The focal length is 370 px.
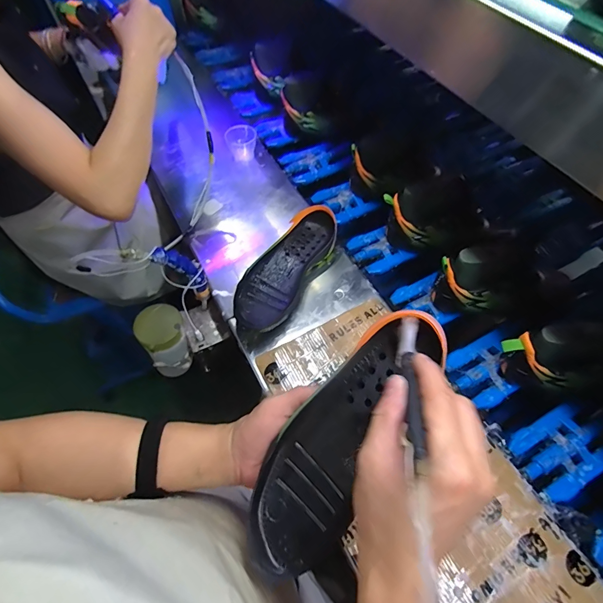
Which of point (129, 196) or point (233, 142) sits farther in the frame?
point (233, 142)

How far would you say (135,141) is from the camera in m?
0.555

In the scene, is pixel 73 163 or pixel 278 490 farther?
pixel 73 163

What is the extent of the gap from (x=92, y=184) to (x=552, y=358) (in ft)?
2.242

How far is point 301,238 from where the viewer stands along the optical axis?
2.139 ft

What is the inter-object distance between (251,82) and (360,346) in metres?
0.962

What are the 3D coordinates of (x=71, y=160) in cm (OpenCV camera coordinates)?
(-31.7, -19.4, 51.5)

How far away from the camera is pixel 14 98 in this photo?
1.636 feet

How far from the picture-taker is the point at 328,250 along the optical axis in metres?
0.642

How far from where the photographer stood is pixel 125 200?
0.565 m

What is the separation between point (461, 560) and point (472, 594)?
3.2cm

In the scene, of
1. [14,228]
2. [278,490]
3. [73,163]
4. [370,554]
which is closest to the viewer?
[370,554]

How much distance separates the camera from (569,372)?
1.712 ft

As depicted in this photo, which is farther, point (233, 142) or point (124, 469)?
point (233, 142)

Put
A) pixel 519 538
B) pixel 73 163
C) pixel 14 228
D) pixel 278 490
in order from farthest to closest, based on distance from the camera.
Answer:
pixel 14 228 → pixel 73 163 → pixel 519 538 → pixel 278 490

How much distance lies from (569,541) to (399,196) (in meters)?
0.523

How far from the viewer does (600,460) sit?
520 millimetres

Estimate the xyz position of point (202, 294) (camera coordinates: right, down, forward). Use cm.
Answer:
(-16.5, -1.1, 62.2)

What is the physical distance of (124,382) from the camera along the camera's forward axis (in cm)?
120.6

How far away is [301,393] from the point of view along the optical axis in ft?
1.206

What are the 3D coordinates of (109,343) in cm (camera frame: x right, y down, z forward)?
(-61.1, 13.4, 118.5)

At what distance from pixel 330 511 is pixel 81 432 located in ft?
0.861

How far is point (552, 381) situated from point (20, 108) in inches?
32.46
